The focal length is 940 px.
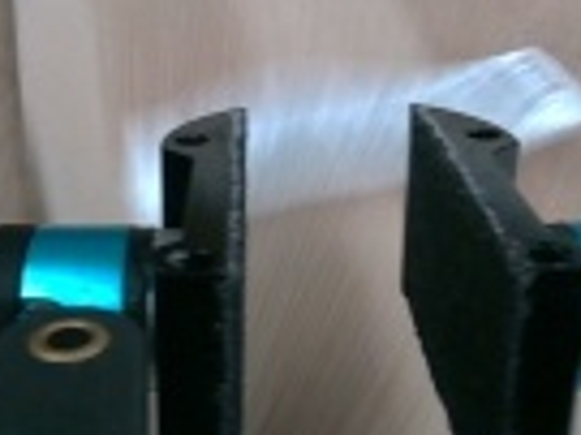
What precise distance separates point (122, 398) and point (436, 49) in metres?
0.195

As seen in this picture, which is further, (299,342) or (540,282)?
(299,342)

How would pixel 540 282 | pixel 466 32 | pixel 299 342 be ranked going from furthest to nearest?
pixel 466 32
pixel 299 342
pixel 540 282

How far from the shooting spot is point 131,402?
0.064 meters

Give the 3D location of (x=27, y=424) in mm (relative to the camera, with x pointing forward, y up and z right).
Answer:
(62, -14, -17)

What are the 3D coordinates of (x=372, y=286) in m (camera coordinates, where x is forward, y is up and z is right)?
(0.209, -0.015, 0.018)

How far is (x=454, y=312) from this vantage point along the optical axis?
98 millimetres

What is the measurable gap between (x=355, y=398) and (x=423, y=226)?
83mm

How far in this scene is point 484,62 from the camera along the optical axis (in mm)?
240

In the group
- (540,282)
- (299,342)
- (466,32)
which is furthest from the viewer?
(466,32)

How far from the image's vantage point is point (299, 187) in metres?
0.224

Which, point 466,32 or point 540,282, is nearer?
point 540,282

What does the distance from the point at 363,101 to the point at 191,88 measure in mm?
45

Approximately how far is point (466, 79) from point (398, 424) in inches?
3.60

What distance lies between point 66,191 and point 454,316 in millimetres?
149

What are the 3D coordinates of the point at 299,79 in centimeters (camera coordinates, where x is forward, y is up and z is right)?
(24.3, 3.6, 0.2)

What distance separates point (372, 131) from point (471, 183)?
0.455 ft

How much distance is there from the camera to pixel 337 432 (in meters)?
0.191

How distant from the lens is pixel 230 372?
8.5 centimetres

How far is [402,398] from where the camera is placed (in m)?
0.195

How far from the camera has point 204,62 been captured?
0.248 metres

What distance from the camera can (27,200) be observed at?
0.227m
